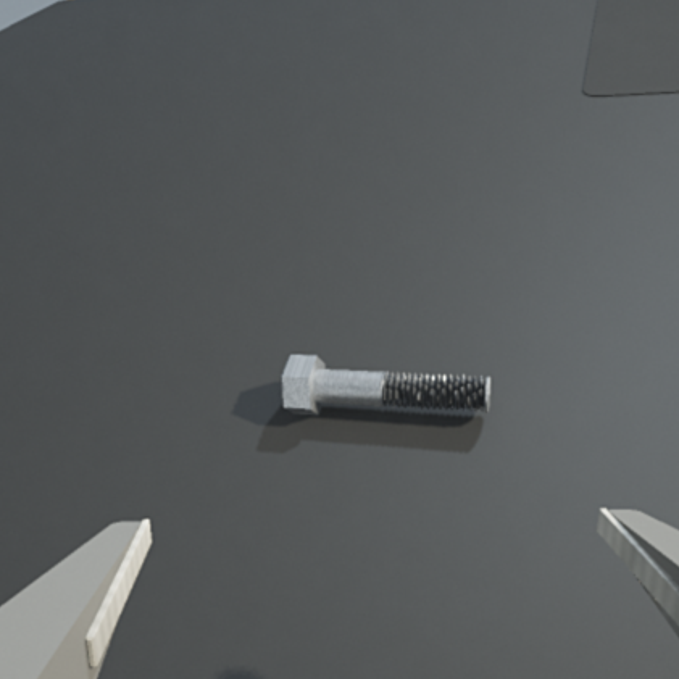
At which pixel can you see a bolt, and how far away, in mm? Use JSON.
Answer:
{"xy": [374, 387], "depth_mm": 210}

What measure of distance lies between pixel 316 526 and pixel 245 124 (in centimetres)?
32.5

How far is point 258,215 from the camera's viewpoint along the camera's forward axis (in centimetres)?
33.9

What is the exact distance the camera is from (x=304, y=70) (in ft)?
1.637

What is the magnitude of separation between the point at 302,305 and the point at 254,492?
3.80 inches

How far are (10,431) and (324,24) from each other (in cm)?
47.5

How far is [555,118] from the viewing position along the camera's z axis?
0.364 m

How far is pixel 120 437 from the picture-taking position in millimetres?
230

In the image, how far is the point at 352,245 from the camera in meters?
0.302

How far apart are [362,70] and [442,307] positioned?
286 mm

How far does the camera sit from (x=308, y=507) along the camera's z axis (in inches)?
7.66

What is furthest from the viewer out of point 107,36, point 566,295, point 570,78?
point 107,36

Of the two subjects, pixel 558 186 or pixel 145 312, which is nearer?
pixel 145 312

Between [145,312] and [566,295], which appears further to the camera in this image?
[145,312]

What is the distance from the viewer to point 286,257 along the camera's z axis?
0.997ft

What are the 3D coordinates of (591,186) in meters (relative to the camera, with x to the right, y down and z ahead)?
(0.116, -0.071, 0.306)

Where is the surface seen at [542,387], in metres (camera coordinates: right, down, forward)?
(0.068, 0.016, 0.217)

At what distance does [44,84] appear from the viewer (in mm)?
603
